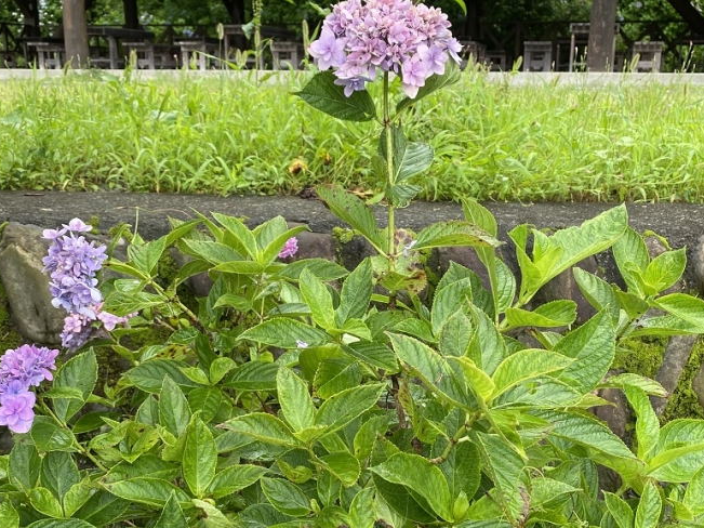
3D dist the plant stem seen at 388,161 to the pink hydrangea flower cluster seen at 384,41:
13.5 centimeters
the pink hydrangea flower cluster seen at 384,41 observed depth:
100.7 centimeters
the plant stem seen at 388,161 depth from viewpoint:
109.0 centimeters
